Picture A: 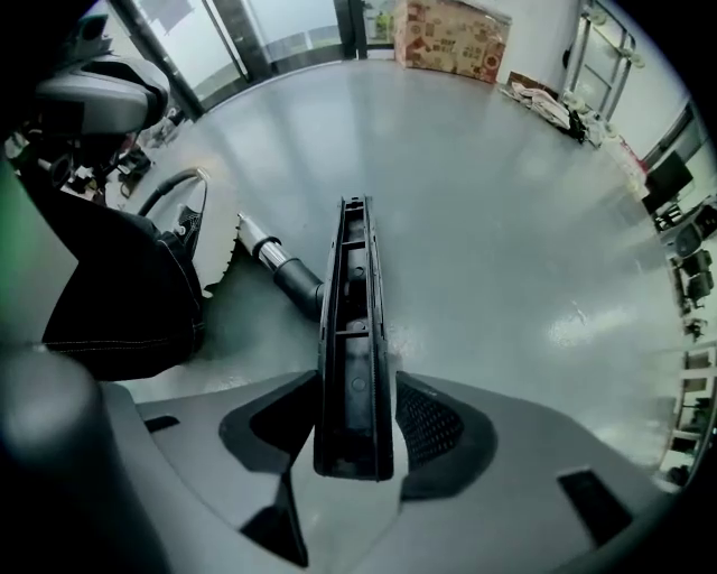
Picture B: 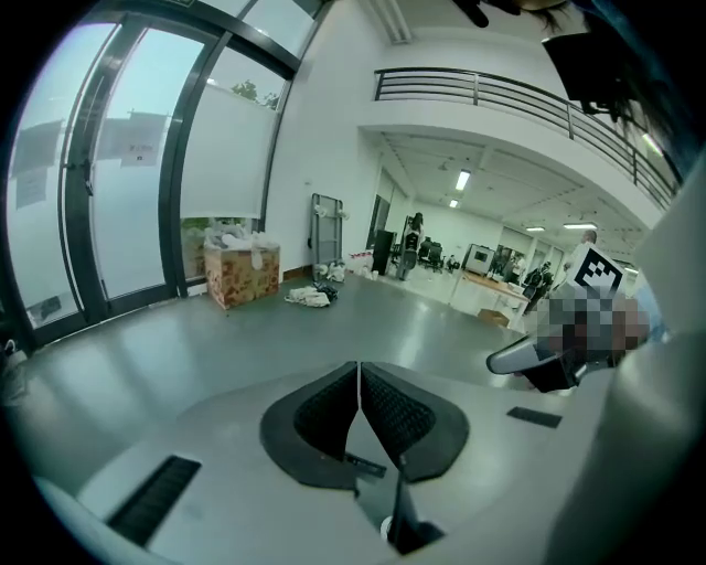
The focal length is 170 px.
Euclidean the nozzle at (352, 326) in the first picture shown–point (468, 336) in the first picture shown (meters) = 0.14
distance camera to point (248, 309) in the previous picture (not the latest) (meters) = 0.21
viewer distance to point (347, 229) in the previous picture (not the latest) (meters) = 0.15
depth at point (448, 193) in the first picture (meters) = 0.22
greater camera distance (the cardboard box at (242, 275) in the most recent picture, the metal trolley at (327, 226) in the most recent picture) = metal trolley
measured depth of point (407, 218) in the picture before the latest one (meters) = 0.21
